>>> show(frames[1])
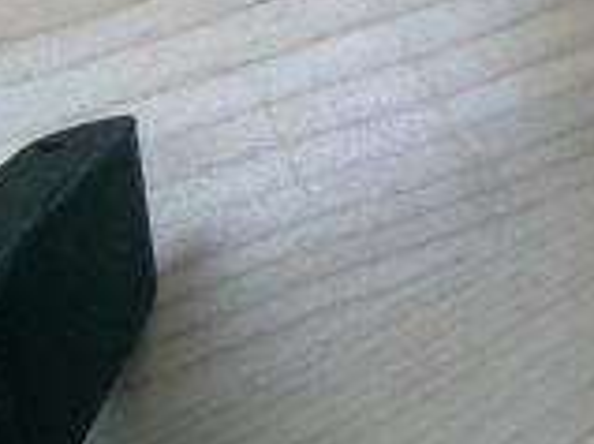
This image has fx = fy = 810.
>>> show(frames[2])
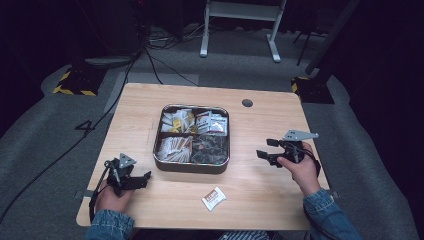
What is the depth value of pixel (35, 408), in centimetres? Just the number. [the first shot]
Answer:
6.9
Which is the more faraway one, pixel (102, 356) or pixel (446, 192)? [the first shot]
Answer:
pixel (446, 192)
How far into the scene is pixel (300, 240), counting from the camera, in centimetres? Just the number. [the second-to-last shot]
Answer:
10.5
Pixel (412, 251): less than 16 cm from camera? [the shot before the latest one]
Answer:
Yes
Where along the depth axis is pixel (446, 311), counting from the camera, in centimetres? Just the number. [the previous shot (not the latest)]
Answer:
9.9
